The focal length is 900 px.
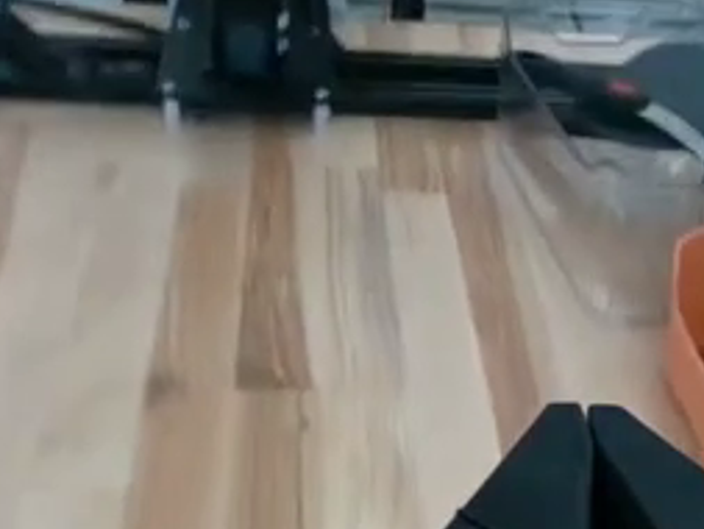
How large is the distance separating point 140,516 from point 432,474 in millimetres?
132

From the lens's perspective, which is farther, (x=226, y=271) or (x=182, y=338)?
(x=226, y=271)

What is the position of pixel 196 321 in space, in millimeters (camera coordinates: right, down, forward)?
(-82, 32, 517)

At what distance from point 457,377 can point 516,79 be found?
0.26 m

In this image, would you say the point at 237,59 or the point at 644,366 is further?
the point at 237,59

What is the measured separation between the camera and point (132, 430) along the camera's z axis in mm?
453

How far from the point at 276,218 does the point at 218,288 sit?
0.08 m

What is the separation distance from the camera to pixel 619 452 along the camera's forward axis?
8.6 centimetres

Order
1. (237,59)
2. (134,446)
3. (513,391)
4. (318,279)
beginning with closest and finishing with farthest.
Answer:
(134,446) → (513,391) → (318,279) → (237,59)

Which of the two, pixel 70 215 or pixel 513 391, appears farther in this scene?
pixel 70 215

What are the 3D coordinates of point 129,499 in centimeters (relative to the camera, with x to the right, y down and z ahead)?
(-9.6, 10.5, 42.2)

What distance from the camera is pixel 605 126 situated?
603mm

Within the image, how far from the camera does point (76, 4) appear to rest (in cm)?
82.2

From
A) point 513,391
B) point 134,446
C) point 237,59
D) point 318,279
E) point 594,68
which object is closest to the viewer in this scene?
point 134,446

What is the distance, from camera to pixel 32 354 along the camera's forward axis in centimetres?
49.2

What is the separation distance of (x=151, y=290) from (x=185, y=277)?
0.02m

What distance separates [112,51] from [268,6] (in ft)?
0.43

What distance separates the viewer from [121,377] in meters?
0.48

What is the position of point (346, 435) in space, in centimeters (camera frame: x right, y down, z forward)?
(-0.1, 8.5, 45.5)

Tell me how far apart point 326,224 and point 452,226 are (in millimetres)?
81

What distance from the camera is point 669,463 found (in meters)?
0.08

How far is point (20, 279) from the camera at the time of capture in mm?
538

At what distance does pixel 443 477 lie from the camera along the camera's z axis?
0.43m
